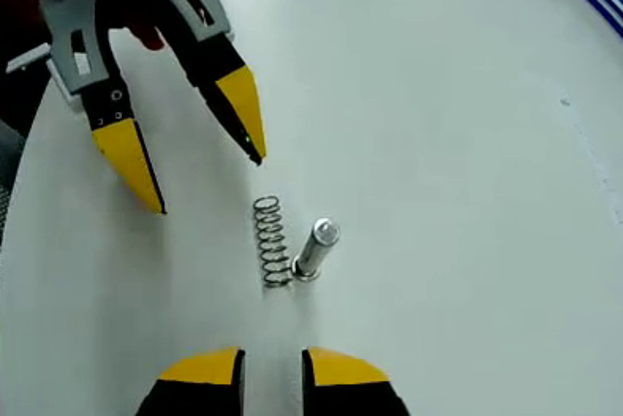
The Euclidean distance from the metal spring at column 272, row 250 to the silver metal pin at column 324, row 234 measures 58 mm.
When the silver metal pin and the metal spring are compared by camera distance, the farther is the metal spring.
